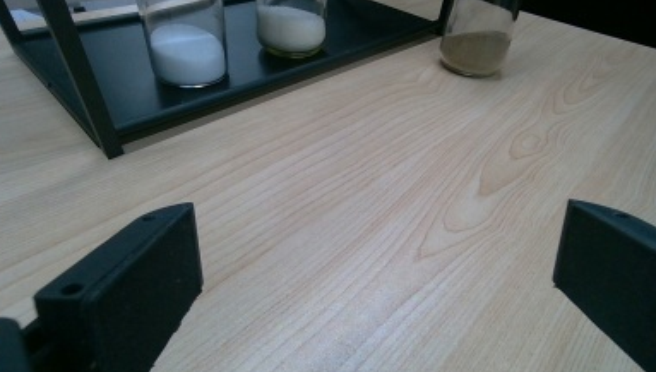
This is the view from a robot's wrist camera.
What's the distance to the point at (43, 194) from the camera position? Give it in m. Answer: 0.219 meters
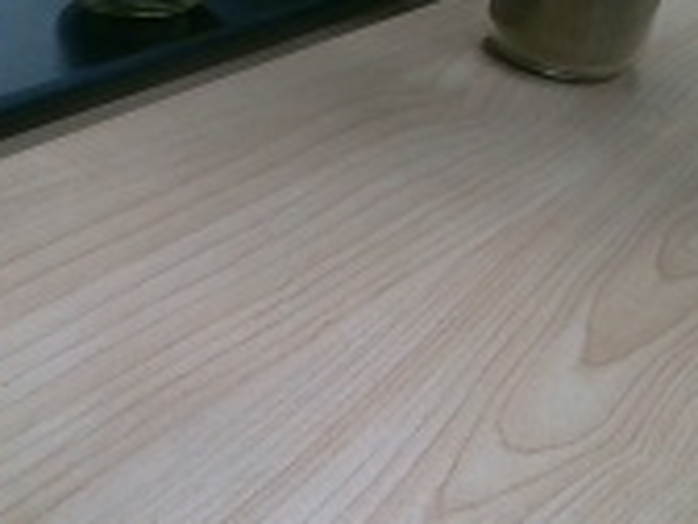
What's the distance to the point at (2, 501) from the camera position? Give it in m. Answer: 0.184 meters
